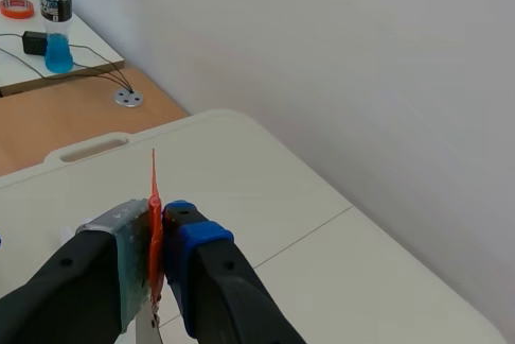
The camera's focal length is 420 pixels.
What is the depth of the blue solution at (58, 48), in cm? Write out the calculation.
Real size ≈ 9.4 cm
Endpoints: (58, 34), (58, 72)
Size in pixels = 72 - 34 = 38 px
Distance = focal length * real size / size in pixels = 420 * 9.4 / 38 = 103.9 cm
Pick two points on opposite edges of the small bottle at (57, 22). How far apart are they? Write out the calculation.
Real size ≈ 6.2 cm
Endpoints: (45, 23), (70, 22)
Size in pixels = sqrt((70 - 45)^2 + (23 - 22)^2) = 25 px
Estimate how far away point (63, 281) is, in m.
0.081
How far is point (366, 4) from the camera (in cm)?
62.3
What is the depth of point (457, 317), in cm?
51.1
